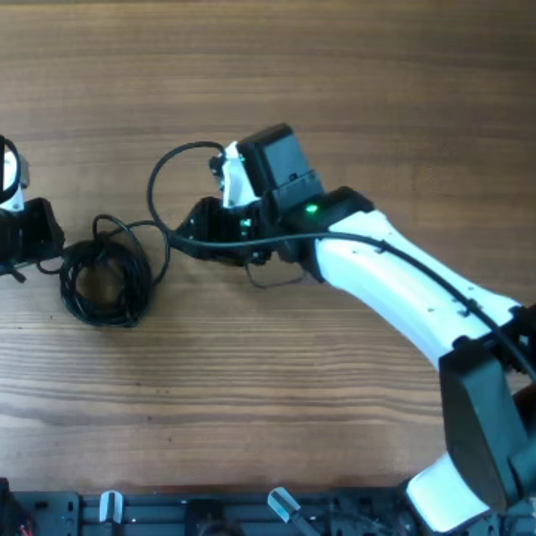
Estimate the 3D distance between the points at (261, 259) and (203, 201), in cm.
10.5
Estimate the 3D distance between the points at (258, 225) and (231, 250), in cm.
5.5
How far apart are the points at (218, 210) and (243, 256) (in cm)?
6.3
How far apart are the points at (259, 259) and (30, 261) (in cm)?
26.3
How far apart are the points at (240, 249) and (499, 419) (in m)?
0.359
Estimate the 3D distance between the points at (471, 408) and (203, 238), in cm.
36.7
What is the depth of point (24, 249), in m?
0.744
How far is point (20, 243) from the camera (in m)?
0.728
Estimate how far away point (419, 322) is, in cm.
49.7
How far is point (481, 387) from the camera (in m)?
0.434
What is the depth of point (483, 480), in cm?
46.6
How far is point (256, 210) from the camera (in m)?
0.730
